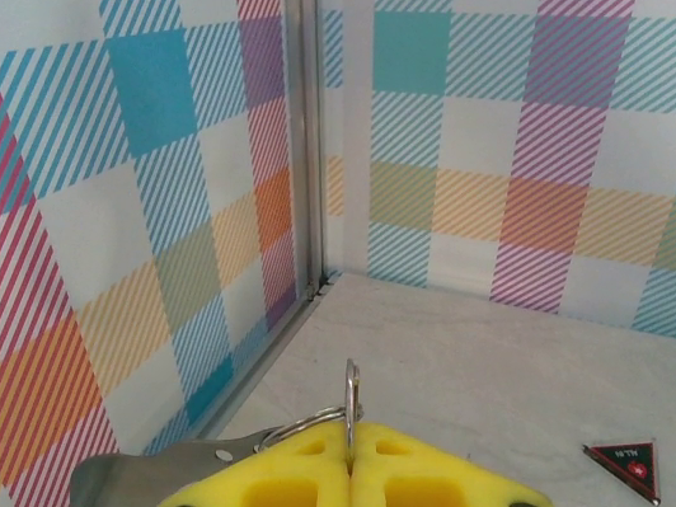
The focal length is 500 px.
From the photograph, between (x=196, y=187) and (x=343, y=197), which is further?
(x=343, y=197)

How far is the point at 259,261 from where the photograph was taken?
618mm

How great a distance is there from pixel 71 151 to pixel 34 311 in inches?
4.29

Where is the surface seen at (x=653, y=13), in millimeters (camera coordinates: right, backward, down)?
(304, -474, -231)

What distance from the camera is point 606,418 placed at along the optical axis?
47.5cm

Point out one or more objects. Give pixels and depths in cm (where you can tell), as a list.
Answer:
- keyring [351,394]
- red triangle [621,465]: 41.9 cm

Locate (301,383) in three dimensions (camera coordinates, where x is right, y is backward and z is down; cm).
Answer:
(-3.8, -52.6, 13.7)

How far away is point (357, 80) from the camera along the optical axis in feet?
2.00

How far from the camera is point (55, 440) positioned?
0.36 m

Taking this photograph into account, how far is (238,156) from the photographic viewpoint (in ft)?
1.74

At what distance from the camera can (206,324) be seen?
528 mm

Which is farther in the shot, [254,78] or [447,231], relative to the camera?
[447,231]

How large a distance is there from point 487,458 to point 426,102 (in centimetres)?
39.4

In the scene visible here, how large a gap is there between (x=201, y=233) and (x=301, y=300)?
0.27 metres

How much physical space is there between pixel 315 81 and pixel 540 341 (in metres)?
0.41

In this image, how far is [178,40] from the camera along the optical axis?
415 millimetres

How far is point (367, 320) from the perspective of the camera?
620 millimetres

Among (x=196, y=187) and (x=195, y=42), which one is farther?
(x=196, y=187)
